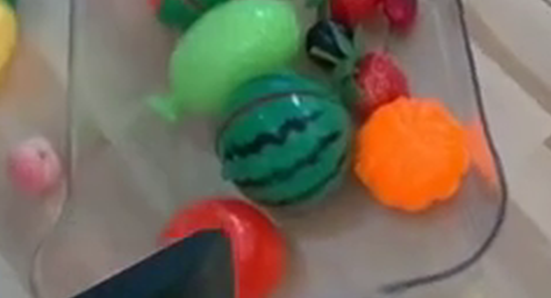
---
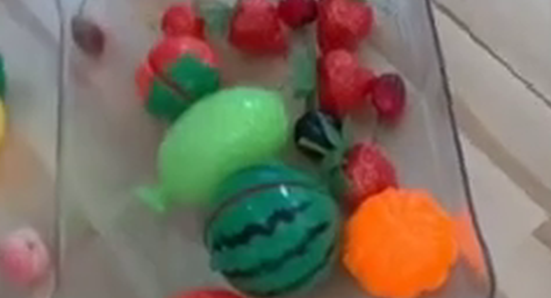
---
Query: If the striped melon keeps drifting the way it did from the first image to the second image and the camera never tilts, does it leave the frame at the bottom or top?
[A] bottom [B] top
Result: [A]
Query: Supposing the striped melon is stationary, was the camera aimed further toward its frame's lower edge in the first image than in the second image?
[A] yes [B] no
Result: [A]
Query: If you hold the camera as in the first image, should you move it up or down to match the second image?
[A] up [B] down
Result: [A]
